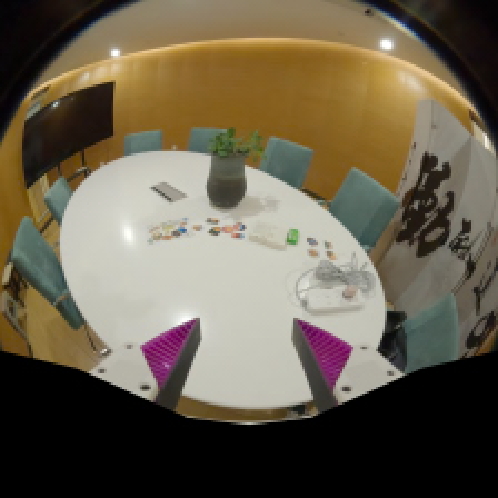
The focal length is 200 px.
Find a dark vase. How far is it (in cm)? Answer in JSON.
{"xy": [227, 185], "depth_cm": 85.7}
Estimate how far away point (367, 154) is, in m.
1.999
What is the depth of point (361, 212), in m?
1.189
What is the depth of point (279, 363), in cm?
45.3
